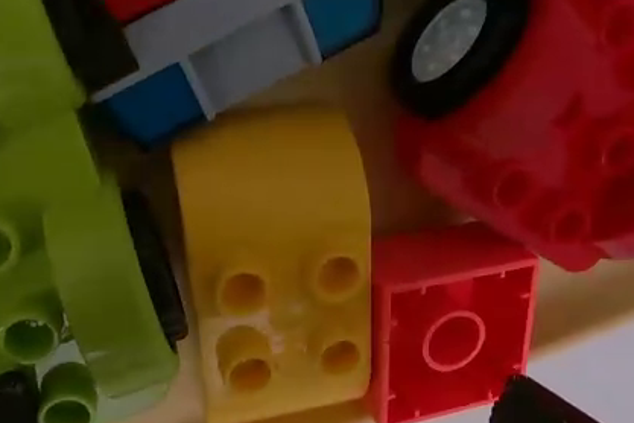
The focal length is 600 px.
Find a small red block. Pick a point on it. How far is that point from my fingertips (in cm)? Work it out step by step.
Where the fingertips would meet: pixel (263, 408), depth ≈ 9.5 cm
Small red block: pixel (453, 329), depth ≈ 11.7 cm
Ahead = object depth - fingertip depth = 11.7 - 9.5 = 2.2 cm
Right of the fingertips ≈ 3.7 cm
Down from the fingertips ≈ -0.8 cm
Total distance = √(ahead² + right² + down²) = √(2.2² + 3.7² + (-0.8)²) = 4.4 cm
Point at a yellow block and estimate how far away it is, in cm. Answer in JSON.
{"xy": [274, 263], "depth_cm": 10.1}
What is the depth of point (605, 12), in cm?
9.6
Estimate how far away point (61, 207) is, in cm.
8.6
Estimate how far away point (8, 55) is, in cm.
7.5
